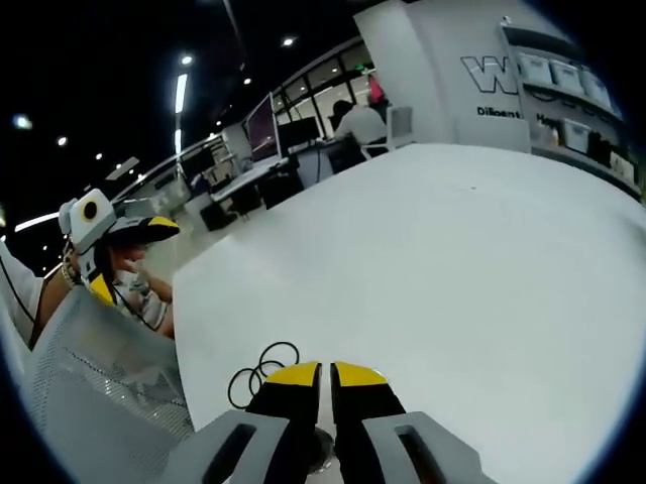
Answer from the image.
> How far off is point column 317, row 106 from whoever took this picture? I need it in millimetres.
~3453 millimetres
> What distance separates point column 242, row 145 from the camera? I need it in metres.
~4.583 metres
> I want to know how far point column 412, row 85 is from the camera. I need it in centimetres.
~155.8 centimetres
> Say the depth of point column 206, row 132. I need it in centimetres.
~388.1 centimetres
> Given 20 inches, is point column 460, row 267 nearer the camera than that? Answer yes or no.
yes
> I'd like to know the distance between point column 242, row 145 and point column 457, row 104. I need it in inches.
~189.2 inches
